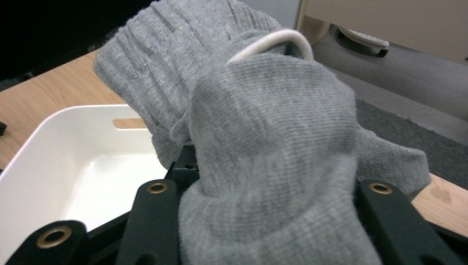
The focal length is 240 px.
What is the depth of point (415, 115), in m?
1.29
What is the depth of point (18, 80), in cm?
129.4
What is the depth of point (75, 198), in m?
0.31
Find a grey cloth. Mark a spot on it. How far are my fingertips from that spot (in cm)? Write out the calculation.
Where the fingertips would meet: pixel (252, 146), depth: about 11.2 cm
Grey cloth: pixel (262, 108), depth: about 6.7 cm
Forward = object depth - fingertip depth = 6.7 - 11.2 = -4.5 cm
Right of the fingertips: about -0.1 cm
Down from the fingertips: about -1.3 cm
Straight-line distance = sqrt(forward^2 + right^2 + down^2) = sqrt((-4.5)^2 + (-0.1)^2 + (-1.3)^2) = 4.7 cm
